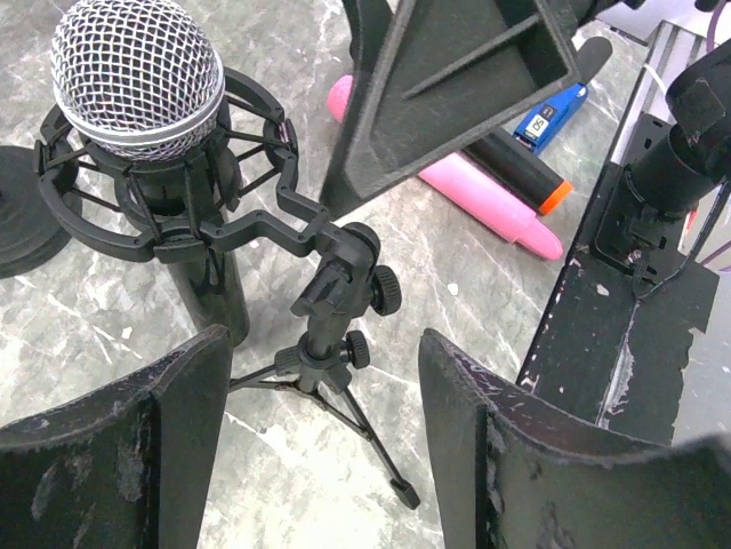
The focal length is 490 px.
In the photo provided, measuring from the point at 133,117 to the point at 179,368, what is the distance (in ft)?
0.303

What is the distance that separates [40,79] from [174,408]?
448 mm

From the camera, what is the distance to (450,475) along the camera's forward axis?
0.105m

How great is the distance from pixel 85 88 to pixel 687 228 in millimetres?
502

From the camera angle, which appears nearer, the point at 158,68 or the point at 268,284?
the point at 158,68

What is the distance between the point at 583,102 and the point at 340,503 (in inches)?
18.21

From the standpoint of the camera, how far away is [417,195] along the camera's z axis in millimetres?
432

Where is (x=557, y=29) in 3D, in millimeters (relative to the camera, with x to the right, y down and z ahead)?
(60, -77, 156)

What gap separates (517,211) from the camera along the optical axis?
0.406 m

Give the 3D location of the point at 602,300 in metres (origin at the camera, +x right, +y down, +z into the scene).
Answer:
(0.196, 0.021, 0.415)

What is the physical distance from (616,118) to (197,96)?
1.624 ft

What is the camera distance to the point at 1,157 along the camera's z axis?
1.170 feet

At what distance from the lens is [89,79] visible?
146mm

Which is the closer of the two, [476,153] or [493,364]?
[493,364]

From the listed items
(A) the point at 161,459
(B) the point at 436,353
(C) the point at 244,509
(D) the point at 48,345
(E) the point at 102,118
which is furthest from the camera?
(D) the point at 48,345

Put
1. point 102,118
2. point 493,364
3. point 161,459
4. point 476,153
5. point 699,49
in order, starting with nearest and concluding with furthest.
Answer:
point 161,459
point 102,118
point 493,364
point 476,153
point 699,49

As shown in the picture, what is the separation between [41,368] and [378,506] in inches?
9.32

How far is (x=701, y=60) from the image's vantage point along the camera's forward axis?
1.215 feet

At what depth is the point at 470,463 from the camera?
0.089m

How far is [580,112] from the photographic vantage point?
52.0cm

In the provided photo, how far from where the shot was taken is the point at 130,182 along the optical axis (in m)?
0.173

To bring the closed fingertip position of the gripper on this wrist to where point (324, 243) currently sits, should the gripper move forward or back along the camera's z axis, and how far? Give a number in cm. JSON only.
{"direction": "forward", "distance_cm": 4.8}

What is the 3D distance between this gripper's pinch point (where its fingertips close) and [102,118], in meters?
0.096

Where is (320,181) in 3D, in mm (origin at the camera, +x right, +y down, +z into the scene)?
(-39, -79, 418)

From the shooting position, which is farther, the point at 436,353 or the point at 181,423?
the point at 436,353

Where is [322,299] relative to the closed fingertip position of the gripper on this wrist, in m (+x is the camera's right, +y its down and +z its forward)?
(-0.005, -0.008, 0.051)

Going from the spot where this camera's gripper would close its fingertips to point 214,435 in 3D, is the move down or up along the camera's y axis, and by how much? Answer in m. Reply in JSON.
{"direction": "down", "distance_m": 0.024}
